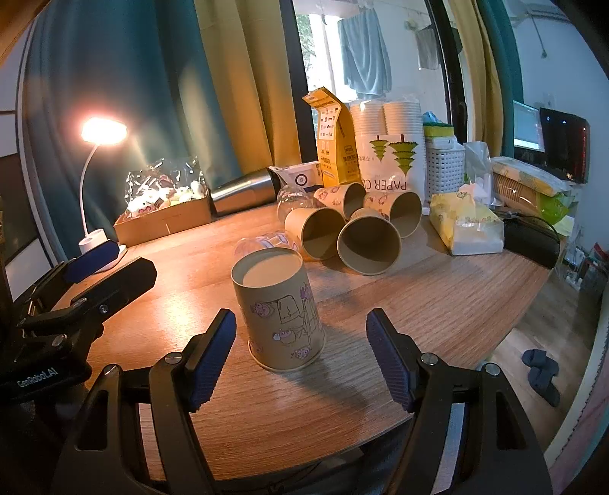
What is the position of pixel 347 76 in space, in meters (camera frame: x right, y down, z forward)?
(0.345, -1.299, 1.379)

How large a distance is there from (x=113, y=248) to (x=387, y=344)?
22.0 cm

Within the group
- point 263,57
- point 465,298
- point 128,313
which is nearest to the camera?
point 465,298

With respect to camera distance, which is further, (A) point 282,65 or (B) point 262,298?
(A) point 282,65

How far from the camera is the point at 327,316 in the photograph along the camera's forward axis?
0.761ft

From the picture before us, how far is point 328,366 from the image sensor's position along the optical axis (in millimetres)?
179

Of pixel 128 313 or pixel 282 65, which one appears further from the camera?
pixel 282 65

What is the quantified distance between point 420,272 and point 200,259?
34.4 centimetres

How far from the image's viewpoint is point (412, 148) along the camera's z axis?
1.189 feet

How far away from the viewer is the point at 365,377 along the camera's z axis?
162 mm

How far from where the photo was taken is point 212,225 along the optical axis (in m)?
0.516

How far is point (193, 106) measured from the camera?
444 millimetres

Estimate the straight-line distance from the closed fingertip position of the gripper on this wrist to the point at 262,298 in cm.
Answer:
3.6

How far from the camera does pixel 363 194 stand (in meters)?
0.415

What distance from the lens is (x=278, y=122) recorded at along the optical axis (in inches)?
21.14

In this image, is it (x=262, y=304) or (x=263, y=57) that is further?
(x=263, y=57)

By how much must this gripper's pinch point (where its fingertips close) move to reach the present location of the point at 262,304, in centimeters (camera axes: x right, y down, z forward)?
(-2.8, 0.0, 2.6)

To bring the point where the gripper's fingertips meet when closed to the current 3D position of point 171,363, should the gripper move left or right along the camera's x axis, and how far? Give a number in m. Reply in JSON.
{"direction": "left", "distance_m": 0.050}

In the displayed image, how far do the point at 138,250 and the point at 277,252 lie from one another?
0.454 metres

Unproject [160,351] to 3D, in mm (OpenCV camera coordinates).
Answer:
(-154, 110, 206)

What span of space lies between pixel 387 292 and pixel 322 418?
0.155 m

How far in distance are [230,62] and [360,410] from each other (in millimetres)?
650

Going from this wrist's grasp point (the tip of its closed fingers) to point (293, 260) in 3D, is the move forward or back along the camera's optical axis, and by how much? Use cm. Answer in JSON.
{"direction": "forward", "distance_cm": 4.3}

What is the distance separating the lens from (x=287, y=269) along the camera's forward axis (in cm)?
16.4

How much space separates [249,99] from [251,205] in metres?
0.271

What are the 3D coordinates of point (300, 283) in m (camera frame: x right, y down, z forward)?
(-0.001, 0.023, 0.162)

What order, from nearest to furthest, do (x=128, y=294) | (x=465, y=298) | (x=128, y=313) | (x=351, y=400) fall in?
(x=128, y=294)
(x=351, y=400)
(x=465, y=298)
(x=128, y=313)
